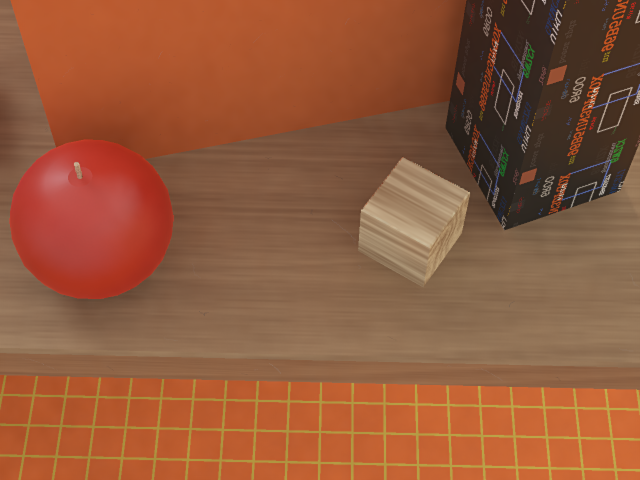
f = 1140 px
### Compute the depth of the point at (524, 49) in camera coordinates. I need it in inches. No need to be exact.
20

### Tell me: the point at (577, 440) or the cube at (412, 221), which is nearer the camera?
cube at (412, 221)

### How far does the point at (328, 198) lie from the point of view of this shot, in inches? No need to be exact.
25

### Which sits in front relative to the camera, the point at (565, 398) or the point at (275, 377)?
point at (275, 377)

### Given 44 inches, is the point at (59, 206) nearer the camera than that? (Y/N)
Y.

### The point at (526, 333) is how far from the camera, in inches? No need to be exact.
23

